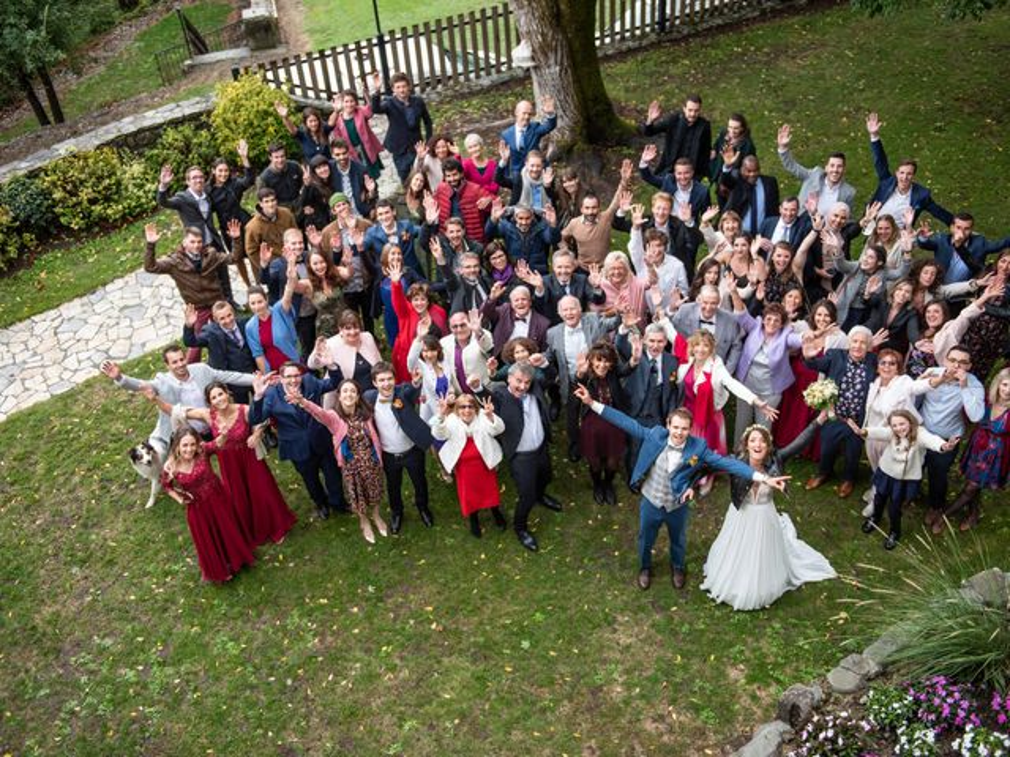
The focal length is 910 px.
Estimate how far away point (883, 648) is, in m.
7.03
